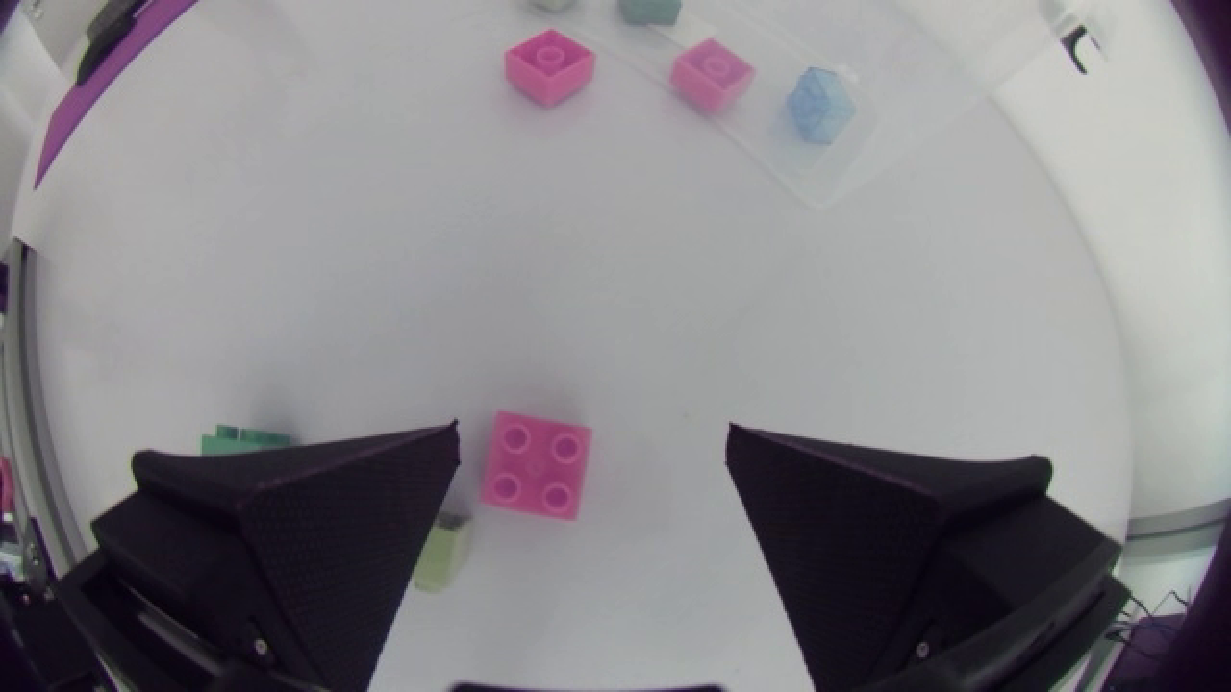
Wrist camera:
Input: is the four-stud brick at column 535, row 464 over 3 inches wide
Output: No.
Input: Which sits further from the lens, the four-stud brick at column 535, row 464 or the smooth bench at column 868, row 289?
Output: The smooth bench sits farther back.
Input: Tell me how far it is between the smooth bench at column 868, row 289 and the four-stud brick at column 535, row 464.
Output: It comes to 177 millimeters.
